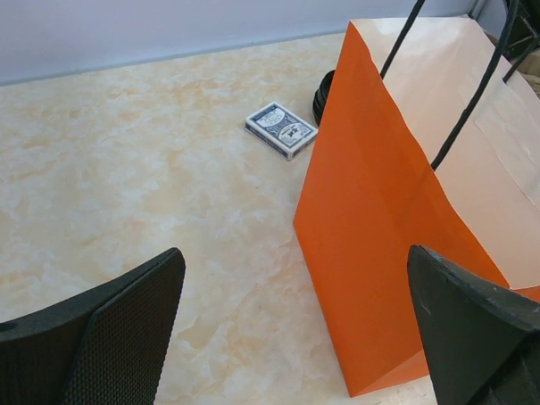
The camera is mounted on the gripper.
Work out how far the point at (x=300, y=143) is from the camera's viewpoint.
55 cm, roughly.
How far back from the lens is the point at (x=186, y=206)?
I'd say 49 cm.
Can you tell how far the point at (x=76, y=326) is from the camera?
Close to 8 cm.
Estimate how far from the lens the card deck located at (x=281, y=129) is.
Roughly 56 cm from the viewpoint.
